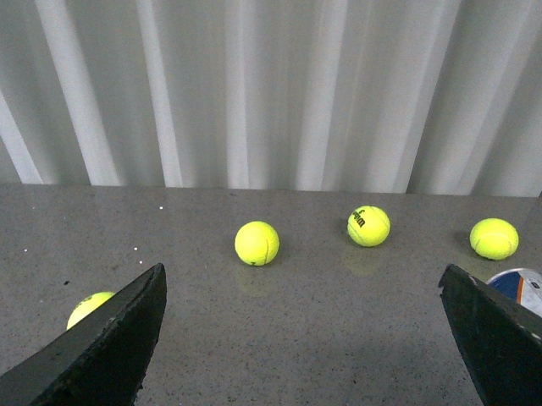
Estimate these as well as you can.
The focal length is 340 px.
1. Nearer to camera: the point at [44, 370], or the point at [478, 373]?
The point at [44, 370].
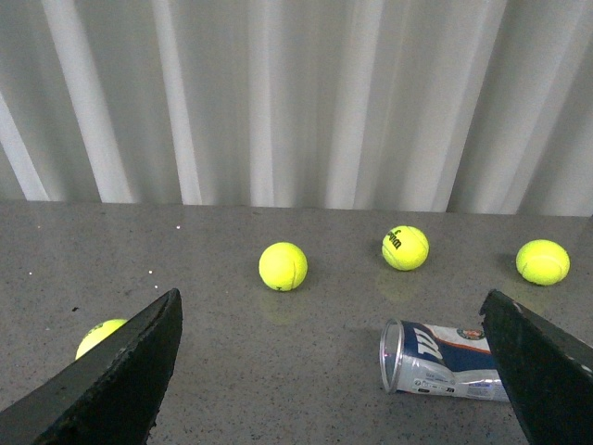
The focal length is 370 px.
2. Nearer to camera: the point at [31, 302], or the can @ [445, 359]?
The can @ [445, 359].
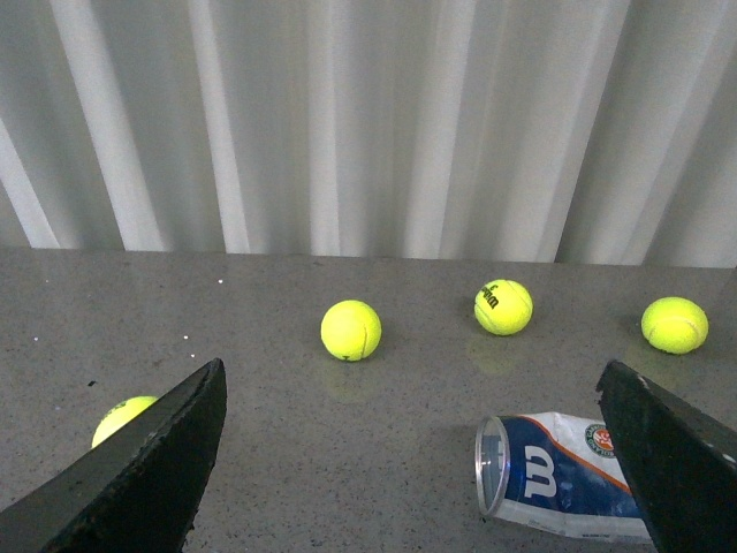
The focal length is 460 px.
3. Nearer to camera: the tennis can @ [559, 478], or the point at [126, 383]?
The tennis can @ [559, 478].
